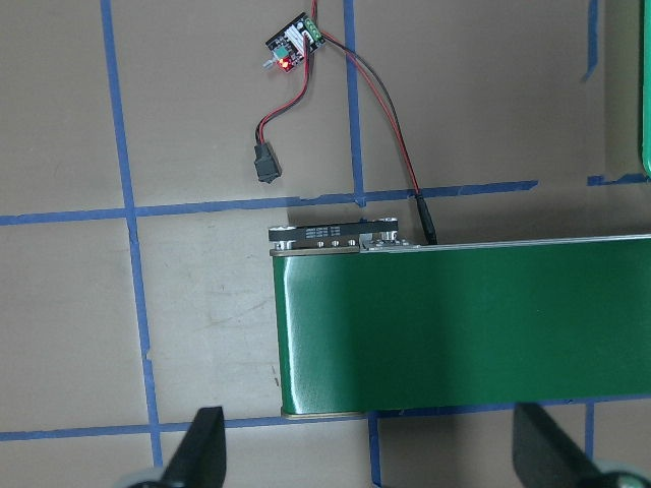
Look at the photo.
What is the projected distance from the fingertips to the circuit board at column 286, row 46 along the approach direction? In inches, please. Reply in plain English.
About 13.1 inches.
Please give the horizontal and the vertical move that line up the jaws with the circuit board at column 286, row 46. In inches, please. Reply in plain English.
Move the gripper 2.2 inches to the left and 8.6 inches up.
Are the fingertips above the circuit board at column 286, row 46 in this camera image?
No.
